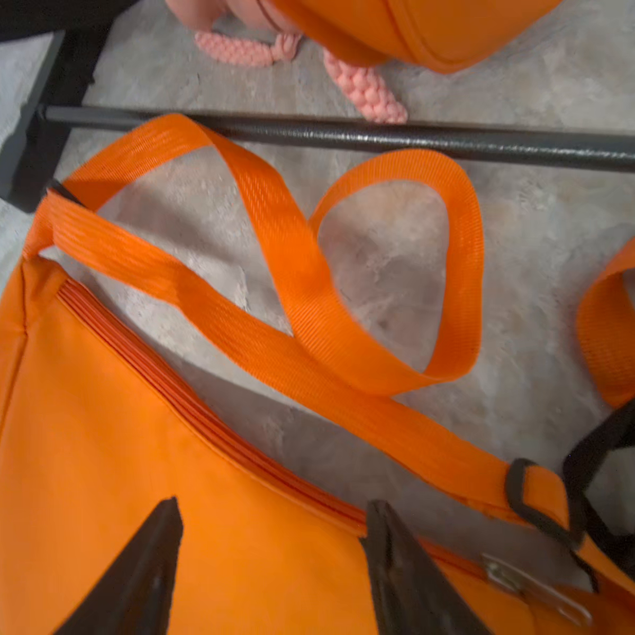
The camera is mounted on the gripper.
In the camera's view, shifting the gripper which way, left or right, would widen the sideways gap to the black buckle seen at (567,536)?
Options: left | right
left
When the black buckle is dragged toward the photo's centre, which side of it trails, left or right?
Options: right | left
right
